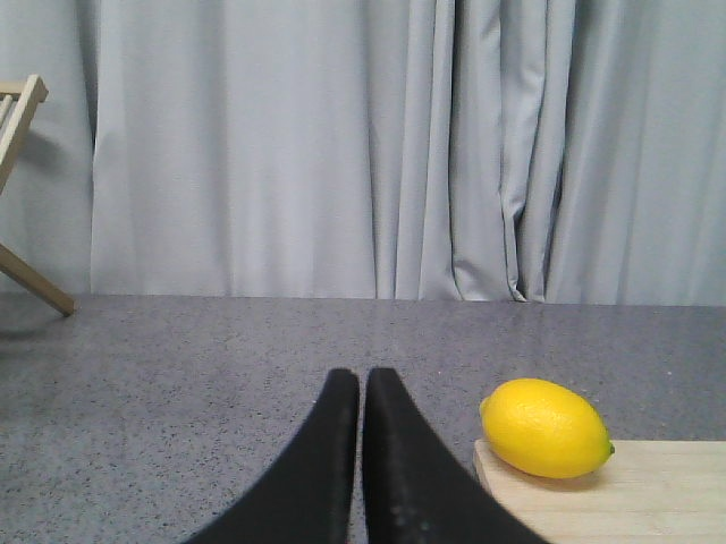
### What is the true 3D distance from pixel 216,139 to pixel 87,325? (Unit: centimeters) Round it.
roughly 27 centimeters

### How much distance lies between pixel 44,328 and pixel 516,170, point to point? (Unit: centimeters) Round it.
roughly 59 centimeters

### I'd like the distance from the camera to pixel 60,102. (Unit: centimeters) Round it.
roughly 67 centimeters

